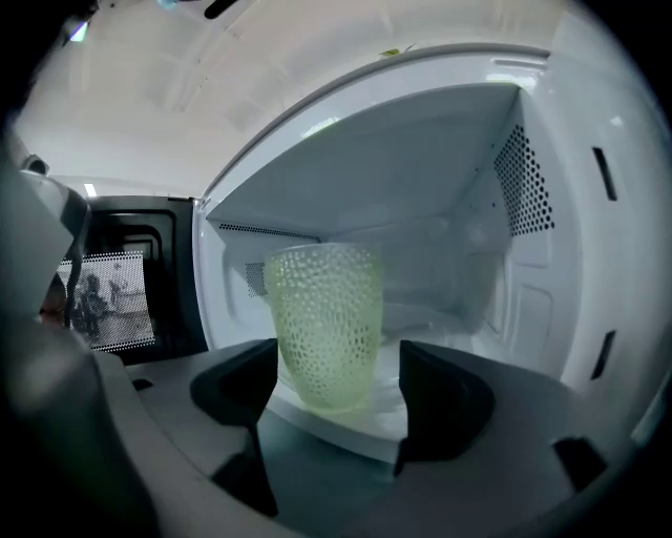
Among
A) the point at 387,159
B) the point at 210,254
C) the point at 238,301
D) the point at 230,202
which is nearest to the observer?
the point at 387,159

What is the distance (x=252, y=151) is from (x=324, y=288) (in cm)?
12.6

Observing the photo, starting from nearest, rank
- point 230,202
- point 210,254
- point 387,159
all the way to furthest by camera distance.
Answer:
1. point 387,159
2. point 230,202
3. point 210,254

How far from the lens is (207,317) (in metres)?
0.155

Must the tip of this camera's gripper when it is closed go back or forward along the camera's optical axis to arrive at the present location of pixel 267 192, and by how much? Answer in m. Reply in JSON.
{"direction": "forward", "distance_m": 0.030}

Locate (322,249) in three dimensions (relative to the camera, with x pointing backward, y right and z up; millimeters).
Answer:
(-64, -6, 7)

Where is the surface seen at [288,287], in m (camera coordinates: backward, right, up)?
(-0.066, -0.021, -0.009)

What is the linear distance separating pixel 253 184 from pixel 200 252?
0.372 ft

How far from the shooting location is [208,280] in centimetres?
16.0

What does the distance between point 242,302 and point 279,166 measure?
180 mm

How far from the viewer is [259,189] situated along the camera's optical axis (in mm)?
129

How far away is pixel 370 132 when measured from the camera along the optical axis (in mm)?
76

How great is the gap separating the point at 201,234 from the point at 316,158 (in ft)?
0.544

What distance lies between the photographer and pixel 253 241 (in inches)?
8.77

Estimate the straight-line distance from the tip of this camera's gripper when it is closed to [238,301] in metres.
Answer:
0.154

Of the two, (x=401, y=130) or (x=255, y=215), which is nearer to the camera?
(x=401, y=130)

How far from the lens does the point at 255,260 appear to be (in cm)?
22.8

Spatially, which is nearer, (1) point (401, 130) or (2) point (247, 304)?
(1) point (401, 130)

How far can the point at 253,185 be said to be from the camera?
0.396ft

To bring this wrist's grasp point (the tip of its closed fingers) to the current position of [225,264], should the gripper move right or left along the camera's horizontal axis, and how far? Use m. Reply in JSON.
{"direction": "left", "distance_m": 0.136}

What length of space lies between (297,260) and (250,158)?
0.109m

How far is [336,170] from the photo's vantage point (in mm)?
114

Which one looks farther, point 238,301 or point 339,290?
point 238,301

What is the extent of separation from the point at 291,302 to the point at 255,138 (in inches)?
5.07

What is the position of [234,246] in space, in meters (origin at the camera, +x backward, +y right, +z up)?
(-0.192, -0.138, 0.027)

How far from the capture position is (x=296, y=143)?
8.2cm

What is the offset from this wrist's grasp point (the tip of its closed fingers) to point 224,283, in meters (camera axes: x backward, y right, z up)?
(-0.071, -0.137, 0.031)
